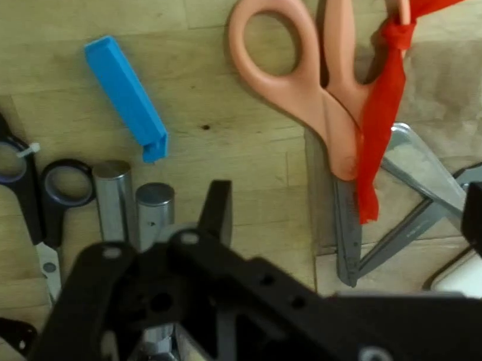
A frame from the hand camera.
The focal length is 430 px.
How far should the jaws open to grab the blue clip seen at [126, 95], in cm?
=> Something like 1.7cm.
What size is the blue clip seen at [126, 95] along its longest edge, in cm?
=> I'd put the blue clip seen at [126, 95] at 6.3cm.
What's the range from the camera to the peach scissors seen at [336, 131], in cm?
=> The peach scissors seen at [336, 131] sits about 22.3cm away.
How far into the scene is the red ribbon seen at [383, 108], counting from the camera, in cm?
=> It's roughly 21.0cm from the lens.
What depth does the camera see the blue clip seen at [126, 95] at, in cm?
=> That's 20.3cm.
